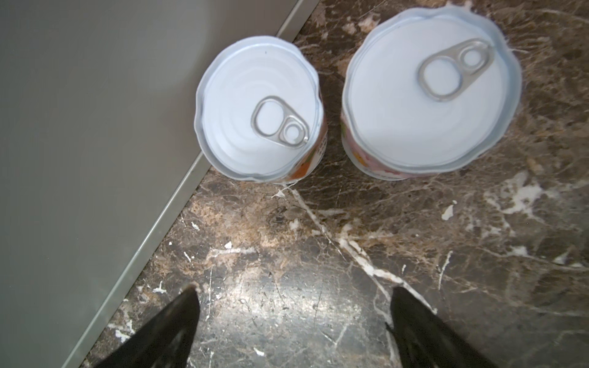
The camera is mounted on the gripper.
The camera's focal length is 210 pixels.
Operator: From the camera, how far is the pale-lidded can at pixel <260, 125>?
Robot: 0.11 metres.
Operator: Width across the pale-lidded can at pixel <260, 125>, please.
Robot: 0.07 metres.
